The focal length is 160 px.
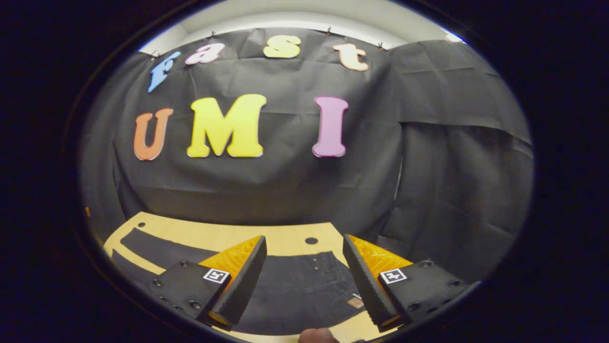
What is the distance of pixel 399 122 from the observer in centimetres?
71.8

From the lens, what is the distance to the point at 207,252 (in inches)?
14.60

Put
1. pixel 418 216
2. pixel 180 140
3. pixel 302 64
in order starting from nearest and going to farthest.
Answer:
pixel 180 140
pixel 302 64
pixel 418 216

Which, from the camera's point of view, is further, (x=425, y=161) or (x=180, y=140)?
(x=425, y=161)

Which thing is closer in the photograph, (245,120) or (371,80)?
(245,120)

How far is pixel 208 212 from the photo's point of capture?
58.5 centimetres

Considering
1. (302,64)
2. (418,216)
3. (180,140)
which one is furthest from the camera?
(418,216)

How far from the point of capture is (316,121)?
61.7 centimetres

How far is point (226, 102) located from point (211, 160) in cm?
29.0

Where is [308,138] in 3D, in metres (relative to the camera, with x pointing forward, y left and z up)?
(0.621, -0.011, 0.175)

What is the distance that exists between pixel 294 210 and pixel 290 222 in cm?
7.8

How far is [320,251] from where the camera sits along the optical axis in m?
0.488

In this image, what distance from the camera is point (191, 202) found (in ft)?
1.809

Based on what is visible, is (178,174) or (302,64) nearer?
(178,174)

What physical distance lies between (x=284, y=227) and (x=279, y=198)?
0.524 ft

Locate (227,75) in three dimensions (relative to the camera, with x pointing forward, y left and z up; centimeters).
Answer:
(48.7, 36.4, 53.1)

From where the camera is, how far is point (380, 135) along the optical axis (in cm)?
71.3

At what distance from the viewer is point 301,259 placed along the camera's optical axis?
41.6cm

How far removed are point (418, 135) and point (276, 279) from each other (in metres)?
0.980

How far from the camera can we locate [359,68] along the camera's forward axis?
625 millimetres

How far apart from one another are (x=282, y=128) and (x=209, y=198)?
0.470 meters

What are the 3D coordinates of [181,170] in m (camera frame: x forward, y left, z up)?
(0.510, 0.553, 0.028)

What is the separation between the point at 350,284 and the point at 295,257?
212 millimetres
